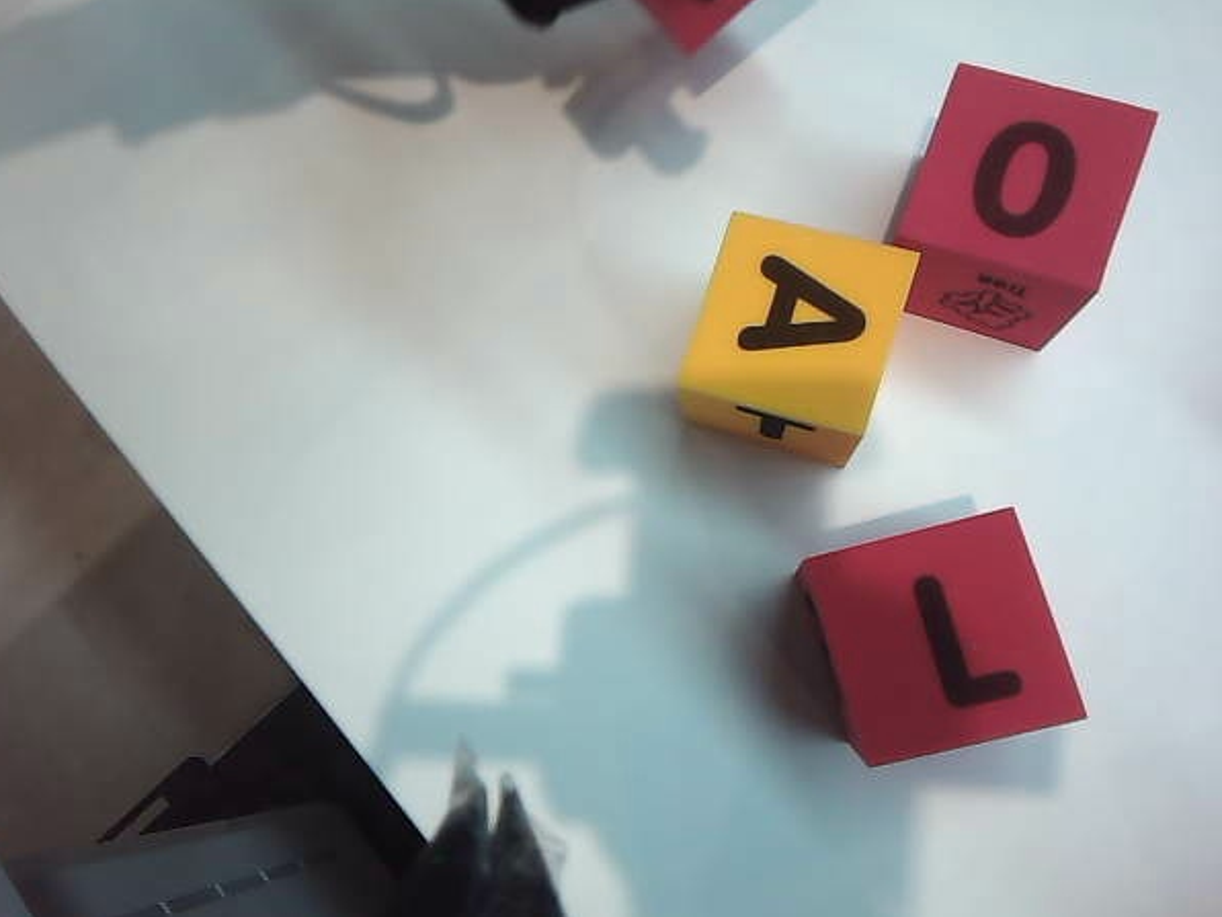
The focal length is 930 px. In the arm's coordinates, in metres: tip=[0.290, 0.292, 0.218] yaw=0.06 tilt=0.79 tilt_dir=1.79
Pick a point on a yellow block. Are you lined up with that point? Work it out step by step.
Yellow block: pixel (792, 341)
Where the gripper would land if lowered straight down: (658, 719)
Offset right in the image: about 0.040 m
Offset up in the image: about 0.097 m
Image right, in the arm's axes = (cos(yaw), sin(yaw)) = (cos(0.06), sin(0.06)) = (0.998, 0.060)
Image up, in the arm's axes = (-sin(yaw), cos(yaw)) = (-0.060, 0.998)
Move = offset right * image right + offset up * image up = 0.040 * (0.998, 0.060) + 0.097 * (-0.060, 0.998) = (0.034, 0.099) m
Goal = tip + move = (0.290, 0.292) + (0.034, 0.099) = (0.324, 0.391) m
Length of the move = sqrt(0.034^2 + 0.099^2) = 0.105 m
Lined up (within 0.02 m)? 0.105 >= 0.02, so no
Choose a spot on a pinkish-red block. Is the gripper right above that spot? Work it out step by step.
Pinkish-red block: pixel (1028, 171)
Where the gripper would land if lowered straight down: (658, 719)
Offset right in the image: about 0.099 m
Offset up in the image: about 0.138 m
Image right, in the arm's axes = (cos(yaw), sin(yaw)) = (cos(0.06), sin(0.06)) = (0.998, 0.060)
Image up, in the arm's axes = (-sin(yaw), cos(yaw)) = (-0.060, 0.998)
Move = offset right * image right + offset up * image up = 0.099 * (0.998, 0.060) + 0.138 * (-0.060, 0.998) = (0.091, 0.144) m
Goal = tip + move = (0.290, 0.292) + (0.091, 0.144) = (0.381, 0.436) m
Length of the move = sqrt(0.091^2 + 0.144^2) = 0.170 m
Lined up (within 0.02 m)? 0.170 >= 0.02, so no
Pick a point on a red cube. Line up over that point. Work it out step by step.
Red cube: pixel (691, 17)
Where the gripper would land if lowered straight down: (658, 719)
Offset right in the image: about 0.016 m
Offset up in the image: about 0.196 m
Image right, in the arm's axes = (cos(yaw), sin(yaw)) = (cos(0.06), sin(0.06)) = (0.998, 0.060)
Image up, in the arm's axes = (-sin(yaw), cos(yaw)) = (-0.060, 0.998)
Move = offset right * image right + offset up * image up = 0.016 * (0.998, 0.060) + 0.196 * (-0.060, 0.998) = (0.004, 0.197) m
Goal = tip + move = (0.290, 0.292) + (0.004, 0.197) = (0.294, 0.489) m
Length of the move = sqrt(0.004^2 + 0.197^2) = 0.197 m
Lined up already (within 0.02 m)? 0.197 >= 0.02, so no
